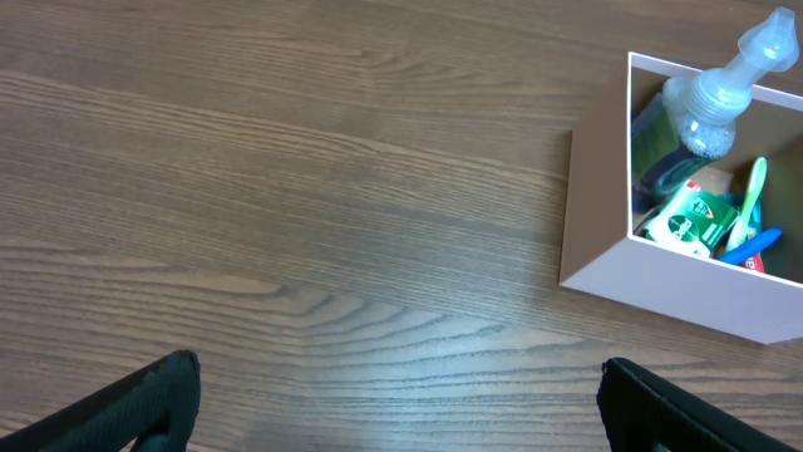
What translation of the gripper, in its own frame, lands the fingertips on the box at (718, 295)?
Right: 23.2 centimeters / down: 10.3 centimeters / forward: 17.4 centimeters
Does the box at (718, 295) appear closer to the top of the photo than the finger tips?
Yes
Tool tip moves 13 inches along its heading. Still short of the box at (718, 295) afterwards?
No
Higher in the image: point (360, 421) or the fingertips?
The fingertips
